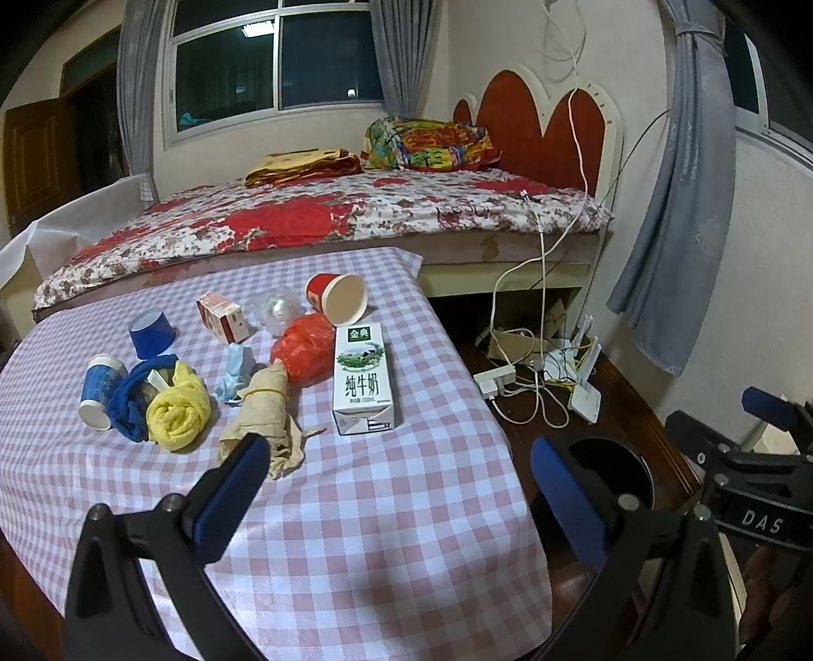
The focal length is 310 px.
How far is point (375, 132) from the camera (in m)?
1.43
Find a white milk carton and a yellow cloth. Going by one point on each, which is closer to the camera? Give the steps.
White milk carton: at (362, 393), depth ≈ 27.5 cm
Yellow cloth: at (179, 412), depth ≈ 24.9 cm
Depths: 24.9 < 27.5
Closer to the camera: yellow cloth
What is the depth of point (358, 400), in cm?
26.9
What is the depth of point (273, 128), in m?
1.60
